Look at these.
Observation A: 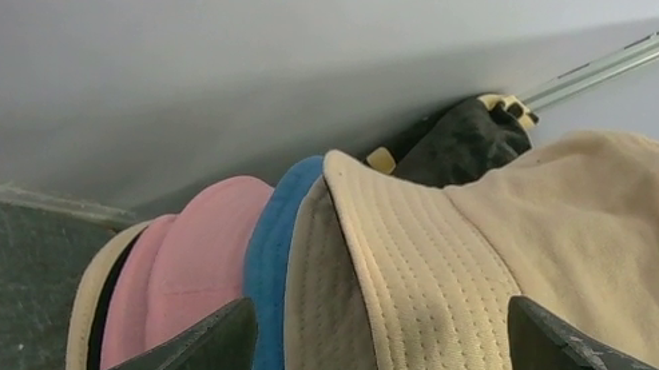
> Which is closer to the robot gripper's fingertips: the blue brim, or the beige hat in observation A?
the blue brim
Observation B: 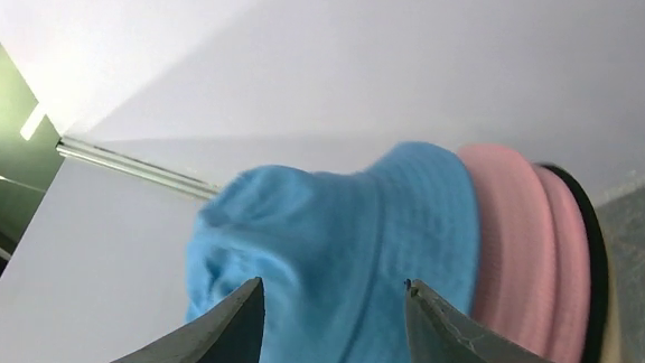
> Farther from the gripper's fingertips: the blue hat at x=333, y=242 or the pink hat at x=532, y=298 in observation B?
the pink hat
